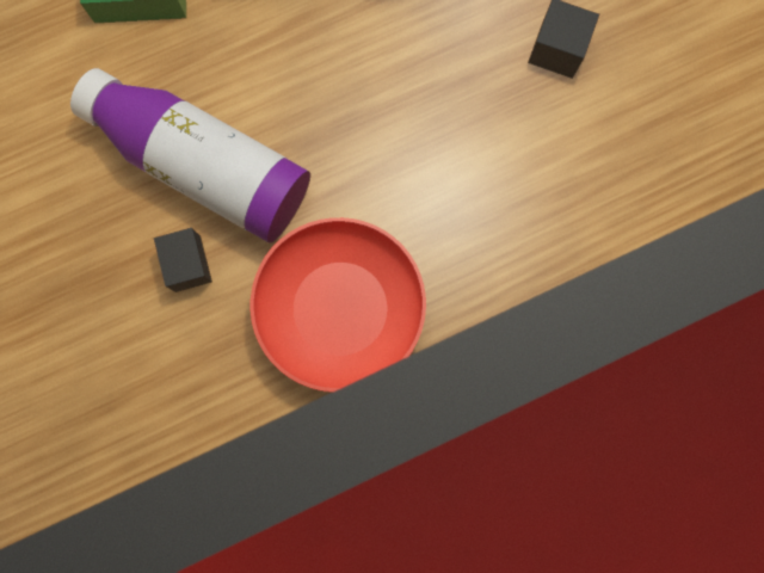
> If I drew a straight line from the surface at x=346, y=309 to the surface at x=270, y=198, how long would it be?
7.9 centimeters.
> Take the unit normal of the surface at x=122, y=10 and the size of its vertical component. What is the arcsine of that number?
0°.
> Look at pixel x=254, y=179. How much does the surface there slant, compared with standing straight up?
90°.
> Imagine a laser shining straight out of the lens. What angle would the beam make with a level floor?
81°.
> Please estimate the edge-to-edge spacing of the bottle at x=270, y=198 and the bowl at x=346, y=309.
0.5 centimeters.
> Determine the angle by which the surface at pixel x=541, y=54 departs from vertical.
0°.
